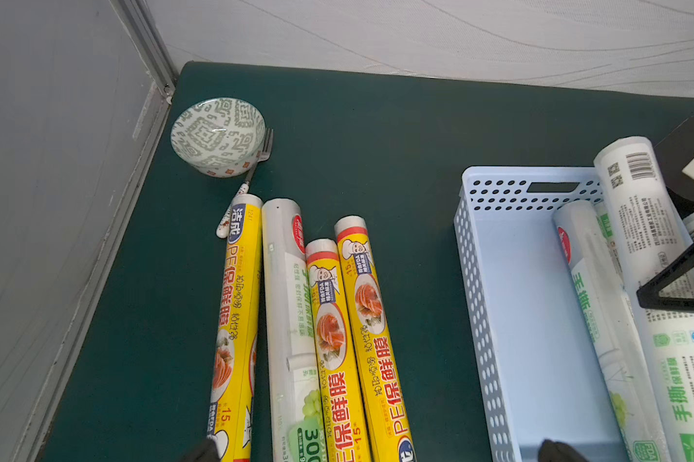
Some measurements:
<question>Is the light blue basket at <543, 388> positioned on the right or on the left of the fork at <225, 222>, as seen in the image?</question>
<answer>Right</answer>
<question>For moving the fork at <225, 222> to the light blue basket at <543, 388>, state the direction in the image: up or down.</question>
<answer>Down</answer>
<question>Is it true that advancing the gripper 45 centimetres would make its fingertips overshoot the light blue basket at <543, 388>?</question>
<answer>Yes</answer>
